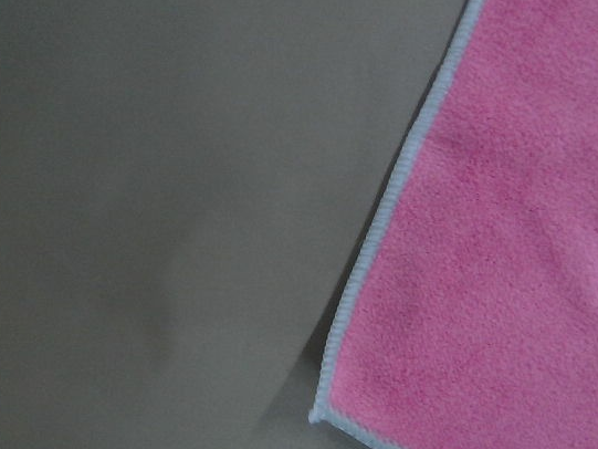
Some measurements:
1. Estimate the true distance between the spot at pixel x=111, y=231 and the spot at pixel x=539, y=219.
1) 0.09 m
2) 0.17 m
2
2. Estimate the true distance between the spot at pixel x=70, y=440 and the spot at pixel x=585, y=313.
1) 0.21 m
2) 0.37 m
1
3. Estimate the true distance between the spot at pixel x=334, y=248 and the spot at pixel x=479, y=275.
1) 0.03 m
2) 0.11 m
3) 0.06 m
3
